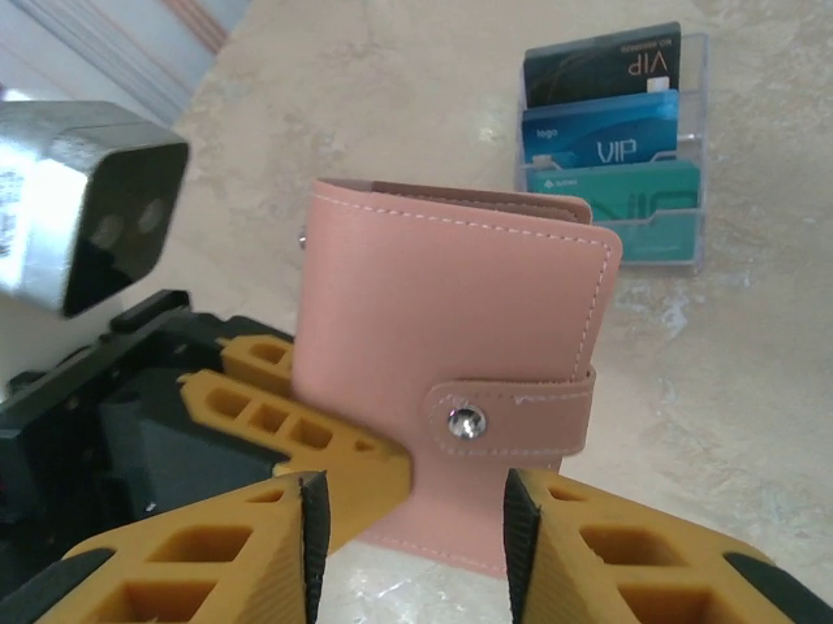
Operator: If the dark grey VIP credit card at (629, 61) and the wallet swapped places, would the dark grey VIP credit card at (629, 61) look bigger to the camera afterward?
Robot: yes
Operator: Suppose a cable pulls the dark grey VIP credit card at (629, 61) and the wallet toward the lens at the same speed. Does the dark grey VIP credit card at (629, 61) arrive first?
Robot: no
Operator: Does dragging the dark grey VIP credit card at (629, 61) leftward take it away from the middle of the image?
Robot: no
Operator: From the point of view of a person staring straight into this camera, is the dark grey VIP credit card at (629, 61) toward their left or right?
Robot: left
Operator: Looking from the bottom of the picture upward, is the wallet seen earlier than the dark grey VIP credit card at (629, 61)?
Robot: yes
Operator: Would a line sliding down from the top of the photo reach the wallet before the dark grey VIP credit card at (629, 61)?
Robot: no
